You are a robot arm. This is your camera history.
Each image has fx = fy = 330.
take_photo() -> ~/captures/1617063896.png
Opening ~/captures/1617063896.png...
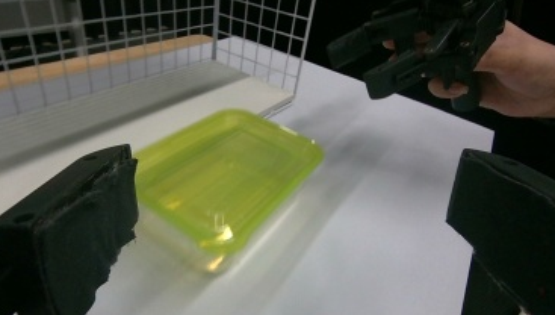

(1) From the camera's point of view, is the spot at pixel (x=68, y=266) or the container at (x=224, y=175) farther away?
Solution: the container at (x=224, y=175)
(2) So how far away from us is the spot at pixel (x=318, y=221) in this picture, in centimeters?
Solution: 28.5 centimetres
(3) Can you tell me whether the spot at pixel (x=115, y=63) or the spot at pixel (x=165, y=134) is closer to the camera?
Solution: the spot at pixel (x=165, y=134)
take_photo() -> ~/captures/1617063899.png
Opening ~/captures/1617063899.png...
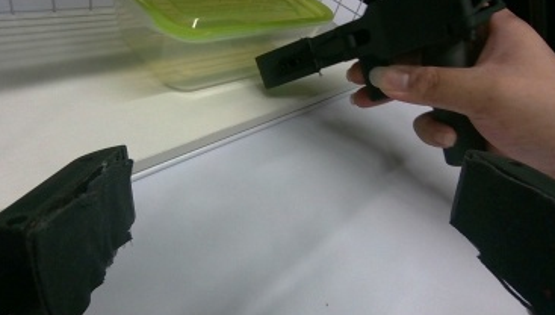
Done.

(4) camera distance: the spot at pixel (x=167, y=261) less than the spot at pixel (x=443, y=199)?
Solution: yes
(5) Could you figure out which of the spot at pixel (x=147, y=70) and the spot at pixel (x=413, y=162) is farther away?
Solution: the spot at pixel (x=413, y=162)
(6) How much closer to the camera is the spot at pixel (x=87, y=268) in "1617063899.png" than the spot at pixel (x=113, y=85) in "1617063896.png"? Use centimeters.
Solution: 32.2 centimetres
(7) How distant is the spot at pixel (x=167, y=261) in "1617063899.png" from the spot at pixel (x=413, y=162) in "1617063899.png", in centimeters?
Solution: 20.3 centimetres
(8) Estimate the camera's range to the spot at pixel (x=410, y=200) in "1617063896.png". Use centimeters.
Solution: 33.4 centimetres
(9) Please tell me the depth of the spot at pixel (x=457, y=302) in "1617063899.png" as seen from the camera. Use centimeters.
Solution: 18.6 centimetres
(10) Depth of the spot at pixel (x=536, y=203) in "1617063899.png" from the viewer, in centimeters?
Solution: 7.0 centimetres
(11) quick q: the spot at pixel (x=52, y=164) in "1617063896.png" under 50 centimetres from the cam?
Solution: yes
